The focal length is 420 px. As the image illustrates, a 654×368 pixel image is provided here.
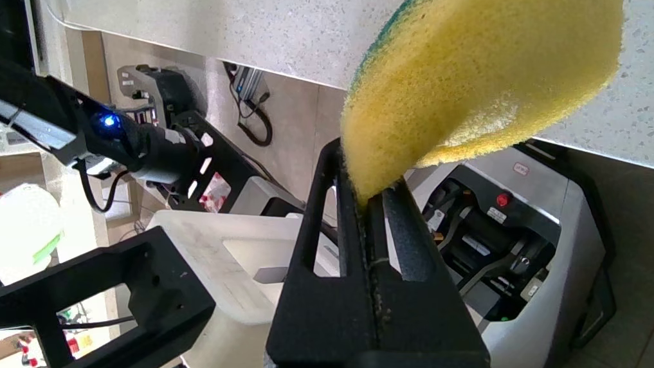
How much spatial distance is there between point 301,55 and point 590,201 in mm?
703

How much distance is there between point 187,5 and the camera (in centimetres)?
59.9

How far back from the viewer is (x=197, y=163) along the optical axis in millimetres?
657

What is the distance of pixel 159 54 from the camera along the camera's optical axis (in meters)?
2.512

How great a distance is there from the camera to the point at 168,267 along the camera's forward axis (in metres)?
0.304

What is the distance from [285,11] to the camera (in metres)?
0.456

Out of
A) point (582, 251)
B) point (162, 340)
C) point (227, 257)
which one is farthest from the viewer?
point (582, 251)

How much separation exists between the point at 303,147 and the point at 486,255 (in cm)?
96.1

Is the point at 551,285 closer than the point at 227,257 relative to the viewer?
No

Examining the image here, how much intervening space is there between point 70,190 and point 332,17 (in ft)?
4.292

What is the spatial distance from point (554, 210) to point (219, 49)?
740 millimetres

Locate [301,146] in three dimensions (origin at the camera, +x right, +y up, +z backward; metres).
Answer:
(-0.111, 0.166, -1.794)

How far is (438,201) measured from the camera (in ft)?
3.641

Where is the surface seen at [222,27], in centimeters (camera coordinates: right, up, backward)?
(-14.2, 21.2, -54.8)

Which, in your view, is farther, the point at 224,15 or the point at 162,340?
the point at 224,15

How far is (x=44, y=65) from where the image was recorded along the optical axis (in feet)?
4.019

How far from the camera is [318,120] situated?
1685mm

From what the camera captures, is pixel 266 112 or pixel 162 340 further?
pixel 266 112

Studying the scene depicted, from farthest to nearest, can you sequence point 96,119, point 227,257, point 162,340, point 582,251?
point 582,251
point 96,119
point 227,257
point 162,340

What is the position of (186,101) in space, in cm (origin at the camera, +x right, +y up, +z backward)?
(-79.1, 46.2, -228.7)

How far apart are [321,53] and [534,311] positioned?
0.826m

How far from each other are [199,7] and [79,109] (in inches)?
8.48

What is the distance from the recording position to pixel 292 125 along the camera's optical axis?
180.6 centimetres
